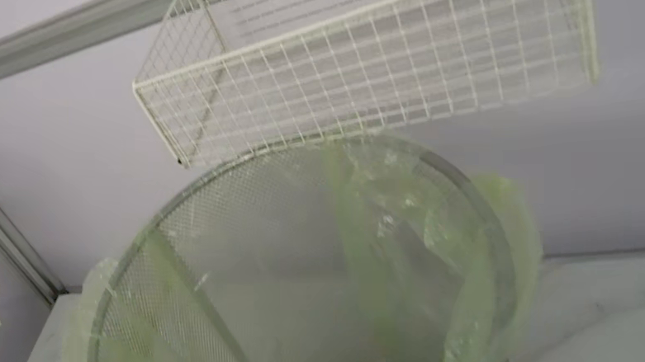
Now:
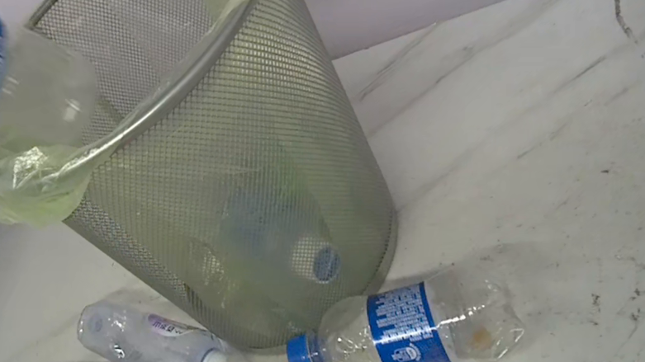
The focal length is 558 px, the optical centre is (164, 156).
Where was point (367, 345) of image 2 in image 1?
out of view
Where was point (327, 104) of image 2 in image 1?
out of view
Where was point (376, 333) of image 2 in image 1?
out of view
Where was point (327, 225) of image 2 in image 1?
out of view
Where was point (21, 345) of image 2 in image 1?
out of view
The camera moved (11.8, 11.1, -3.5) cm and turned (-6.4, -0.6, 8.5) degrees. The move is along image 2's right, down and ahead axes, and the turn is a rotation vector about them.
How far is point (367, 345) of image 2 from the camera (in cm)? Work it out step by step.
In image 1: out of view, so can't triangulate
Depth ≈ 38.6 cm
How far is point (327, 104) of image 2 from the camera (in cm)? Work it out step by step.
In image 1: out of view, so can't triangulate
Depth ≈ 37.8 cm
